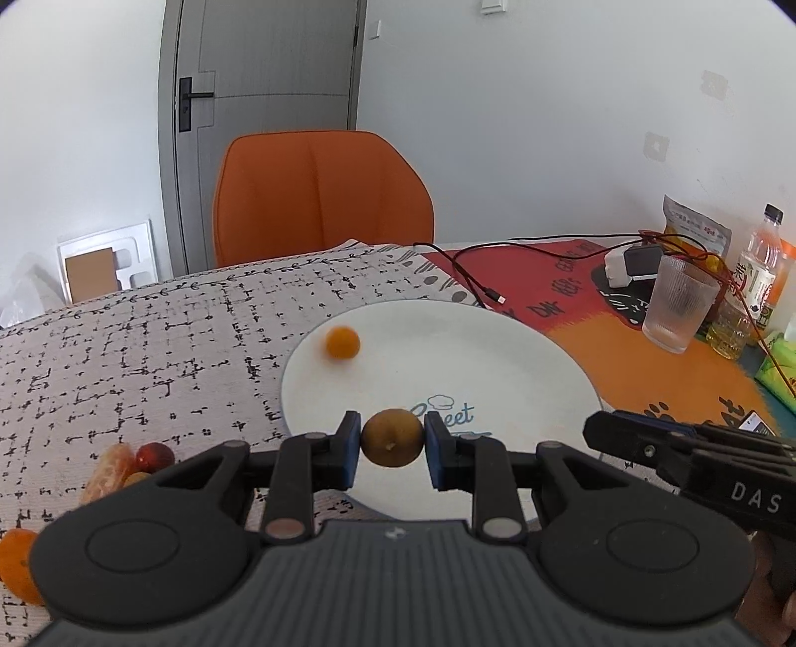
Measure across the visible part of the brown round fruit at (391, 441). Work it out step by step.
Physical size ≈ 2.2 cm
Edge pixels: (391, 408), (391, 467)
Size in pixels = 467 − 408 = 59 px
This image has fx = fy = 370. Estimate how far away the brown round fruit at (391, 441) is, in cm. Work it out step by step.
Distance from the camera = focal length × physical size / size in pixels = 370 × 2.2 / 59 = 13.8 cm
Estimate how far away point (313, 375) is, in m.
0.23
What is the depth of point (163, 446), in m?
0.18
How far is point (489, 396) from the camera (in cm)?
26.3
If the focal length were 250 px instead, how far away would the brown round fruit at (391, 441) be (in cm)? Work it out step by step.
Distance from the camera = focal length × physical size / size in pixels = 250 × 2.2 / 59 = 9.3 cm
